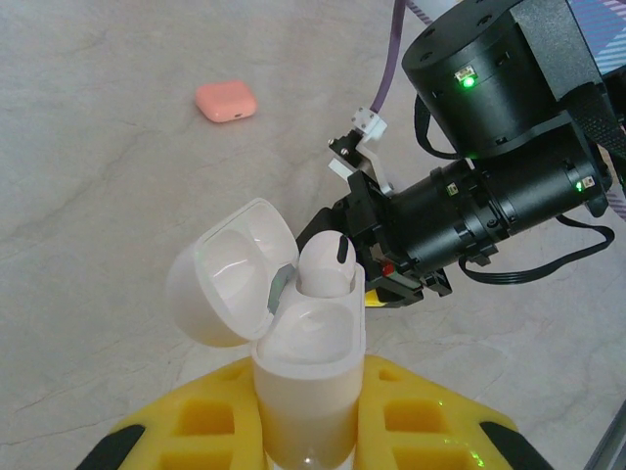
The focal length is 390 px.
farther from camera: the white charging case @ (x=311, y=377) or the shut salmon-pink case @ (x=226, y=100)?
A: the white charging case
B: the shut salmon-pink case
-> B
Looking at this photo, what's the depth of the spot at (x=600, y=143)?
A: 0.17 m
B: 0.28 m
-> A
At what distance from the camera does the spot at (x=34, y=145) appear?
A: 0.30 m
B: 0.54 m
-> A
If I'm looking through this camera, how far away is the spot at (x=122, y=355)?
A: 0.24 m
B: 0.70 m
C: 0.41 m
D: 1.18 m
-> A
